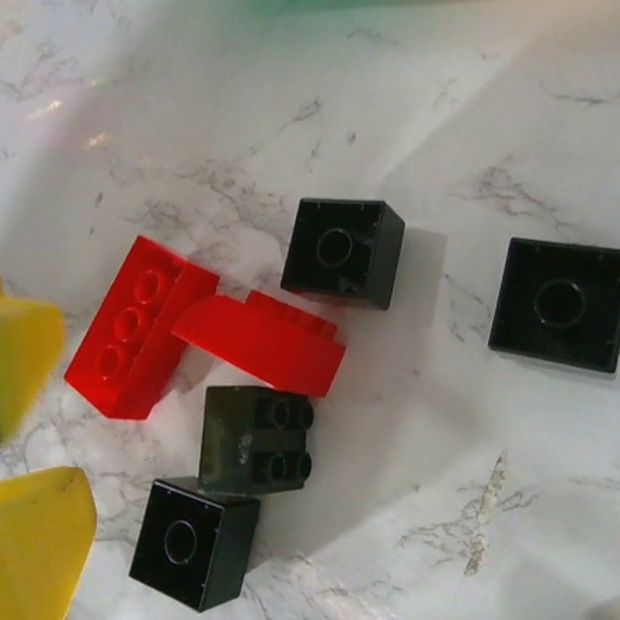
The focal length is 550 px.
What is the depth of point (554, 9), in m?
0.189
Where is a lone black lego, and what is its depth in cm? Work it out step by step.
Location: (564, 303)
Edges: (551, 360), (571, 244)
Span in the image = √((571 − 551)² + (360 − 244)²) = 118 px
True span ≈ 3.1 cm
Depth = focal length × true span / span in the image = 550 × 3.1 / 118 = 14.4 cm
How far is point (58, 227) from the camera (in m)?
0.274
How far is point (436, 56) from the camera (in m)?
0.205
